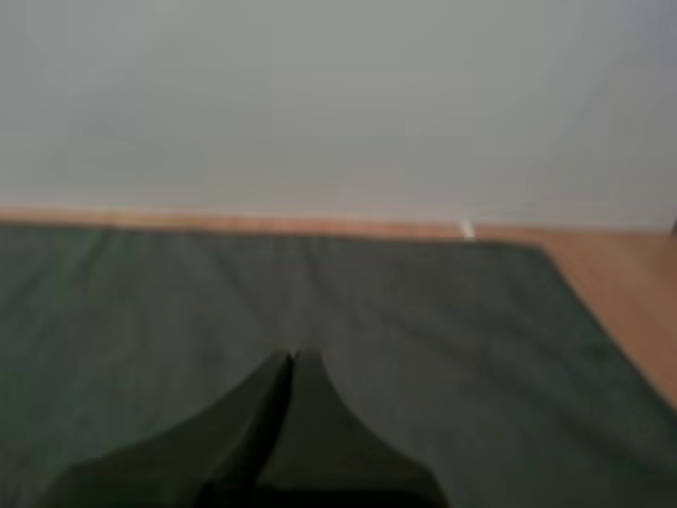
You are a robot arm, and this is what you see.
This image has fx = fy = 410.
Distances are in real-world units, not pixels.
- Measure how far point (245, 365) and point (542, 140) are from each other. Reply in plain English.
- Straight line: 436 mm.
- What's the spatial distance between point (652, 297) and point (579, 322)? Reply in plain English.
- Around 117 mm.
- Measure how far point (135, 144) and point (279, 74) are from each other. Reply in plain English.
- Around 191 mm.
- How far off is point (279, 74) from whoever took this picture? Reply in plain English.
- 441 mm, roughly.
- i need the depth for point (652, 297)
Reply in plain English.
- It's about 458 mm away.
